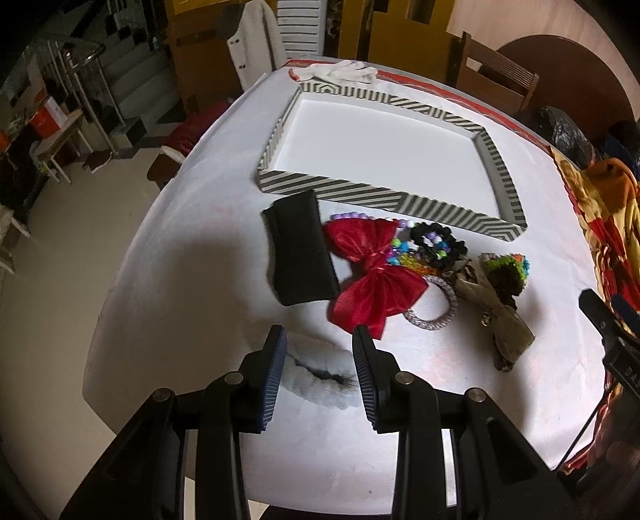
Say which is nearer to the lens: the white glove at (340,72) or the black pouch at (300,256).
The black pouch.
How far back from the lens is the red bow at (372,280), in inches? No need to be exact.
Around 8 in.
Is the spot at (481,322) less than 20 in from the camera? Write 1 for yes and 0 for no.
1
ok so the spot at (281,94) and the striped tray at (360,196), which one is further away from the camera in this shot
The spot at (281,94).
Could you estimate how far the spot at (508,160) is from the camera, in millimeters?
Around 344 mm.
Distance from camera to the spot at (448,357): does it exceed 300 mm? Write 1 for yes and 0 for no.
0
